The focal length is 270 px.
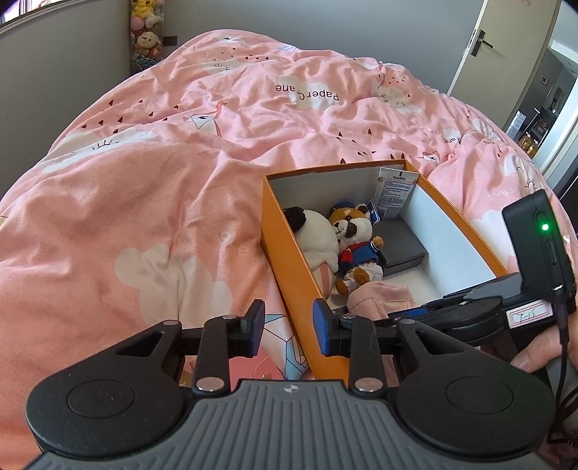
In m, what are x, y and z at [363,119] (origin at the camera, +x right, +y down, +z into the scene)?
(0.182, -0.303, 0.602)

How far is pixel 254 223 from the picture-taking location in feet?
1.178

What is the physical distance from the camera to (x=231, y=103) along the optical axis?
0.535m

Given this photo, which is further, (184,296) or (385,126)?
(385,126)

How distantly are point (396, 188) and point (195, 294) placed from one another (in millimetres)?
298

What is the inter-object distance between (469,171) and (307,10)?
178.6 centimetres

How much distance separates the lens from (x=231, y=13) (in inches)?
55.71

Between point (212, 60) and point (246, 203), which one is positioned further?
point (212, 60)

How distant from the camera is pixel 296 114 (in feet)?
1.839

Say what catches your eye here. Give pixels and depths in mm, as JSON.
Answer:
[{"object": "pink quilt", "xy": [181, 163], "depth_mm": 341}]

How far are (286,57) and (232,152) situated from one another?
732 mm

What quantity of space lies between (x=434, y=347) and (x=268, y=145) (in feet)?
1.414

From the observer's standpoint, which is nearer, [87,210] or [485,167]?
[87,210]

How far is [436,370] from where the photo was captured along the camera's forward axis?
2.36 inches

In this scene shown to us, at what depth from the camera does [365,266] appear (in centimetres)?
31.6

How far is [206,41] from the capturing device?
0.821 metres

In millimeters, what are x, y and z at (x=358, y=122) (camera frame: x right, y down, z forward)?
(160, -282, 578)

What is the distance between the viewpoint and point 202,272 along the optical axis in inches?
11.71
